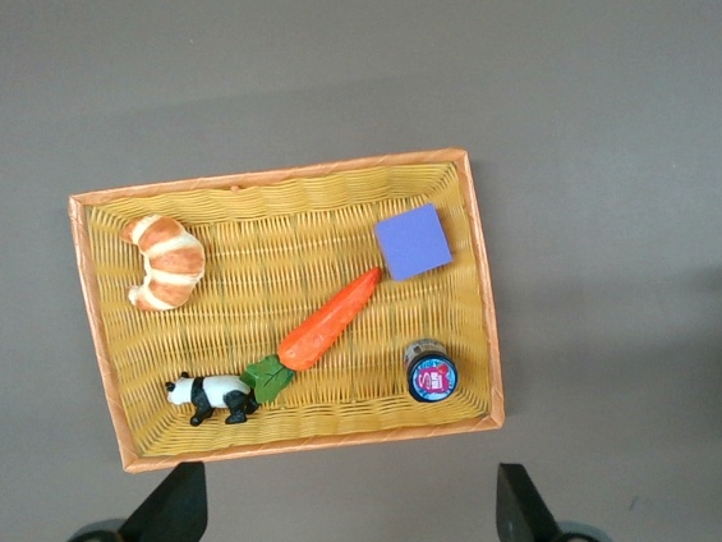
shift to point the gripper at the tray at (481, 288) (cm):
10.7 to the right, 5.1 up
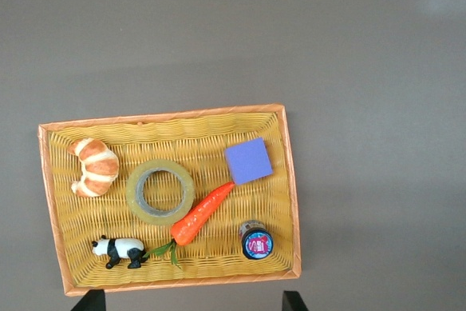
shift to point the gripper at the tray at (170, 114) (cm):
5.8 to the left, 15.6 up
